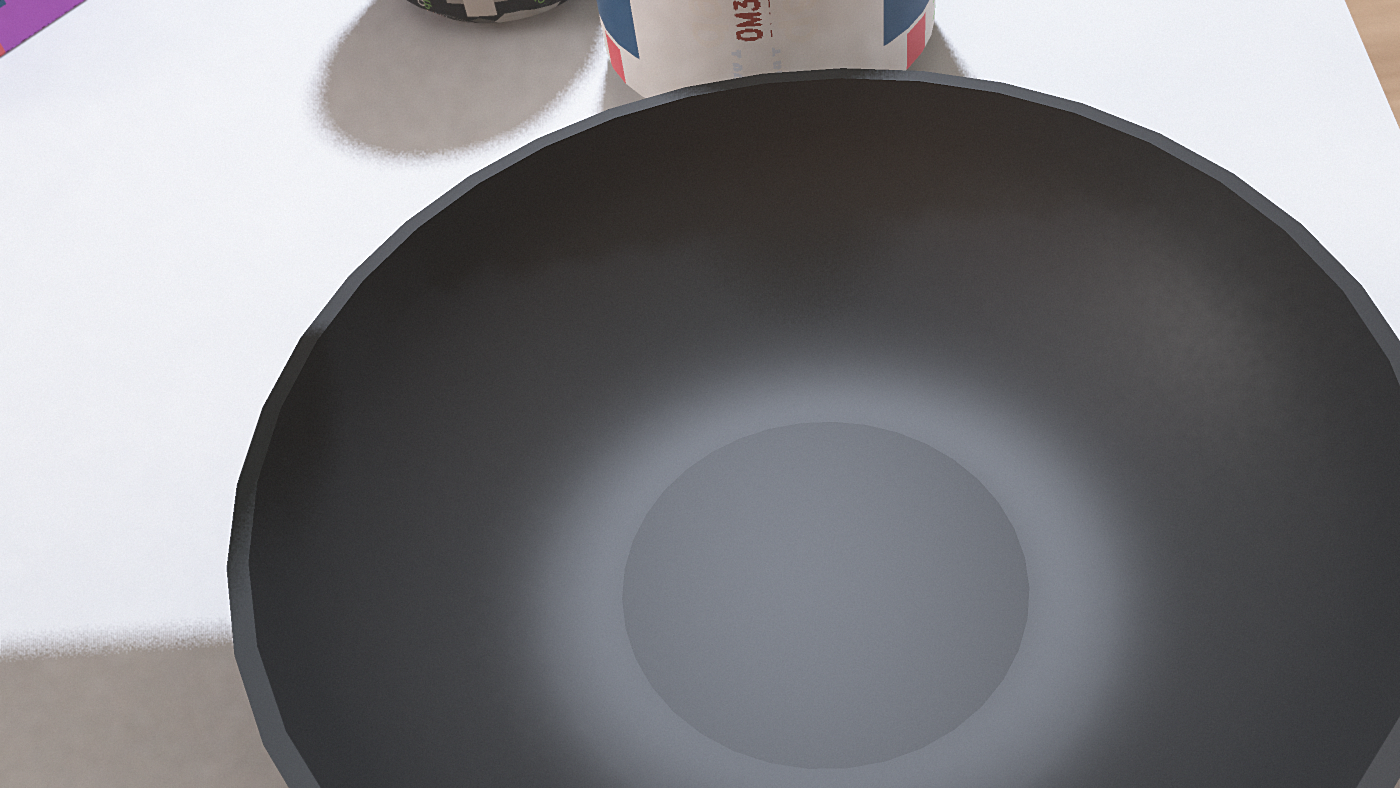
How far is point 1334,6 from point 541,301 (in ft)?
0.663

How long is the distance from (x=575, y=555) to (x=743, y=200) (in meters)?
0.074

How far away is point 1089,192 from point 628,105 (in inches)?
3.24

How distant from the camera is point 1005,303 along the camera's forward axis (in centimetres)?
23.3

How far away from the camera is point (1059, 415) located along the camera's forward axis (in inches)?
8.82

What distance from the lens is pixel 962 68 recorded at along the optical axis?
0.993 feet

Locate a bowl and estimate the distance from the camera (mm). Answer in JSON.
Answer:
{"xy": [832, 466], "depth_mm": 227}

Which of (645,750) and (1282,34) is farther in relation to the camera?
(1282,34)

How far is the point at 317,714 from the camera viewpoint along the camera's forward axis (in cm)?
17.2

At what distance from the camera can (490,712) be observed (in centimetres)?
19.5

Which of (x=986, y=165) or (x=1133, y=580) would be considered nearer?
(x=1133, y=580)

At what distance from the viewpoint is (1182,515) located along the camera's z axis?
20.4cm

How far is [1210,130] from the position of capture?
0.279m

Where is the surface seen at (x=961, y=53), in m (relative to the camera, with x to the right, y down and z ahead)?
(0.061, -0.080, 0.306)

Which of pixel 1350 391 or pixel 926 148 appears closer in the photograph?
pixel 1350 391

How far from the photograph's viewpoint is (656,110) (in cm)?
23.4

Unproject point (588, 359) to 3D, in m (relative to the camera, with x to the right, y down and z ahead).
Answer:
(-0.020, -0.006, 0.237)

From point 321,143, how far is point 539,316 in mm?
108
